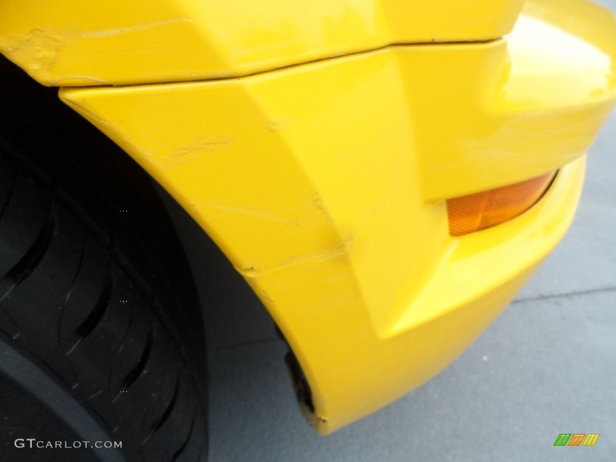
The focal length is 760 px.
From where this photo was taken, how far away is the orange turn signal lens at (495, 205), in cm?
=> 78.1cm, roughly.
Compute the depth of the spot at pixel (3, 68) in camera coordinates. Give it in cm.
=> Somewhere near 63.9cm.
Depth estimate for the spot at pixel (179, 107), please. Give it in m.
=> It's 0.550m away.
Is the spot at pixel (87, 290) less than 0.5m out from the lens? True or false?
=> false
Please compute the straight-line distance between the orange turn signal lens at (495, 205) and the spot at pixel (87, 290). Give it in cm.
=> Around 41.1cm, point to point.
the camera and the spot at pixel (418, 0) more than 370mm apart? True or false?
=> true
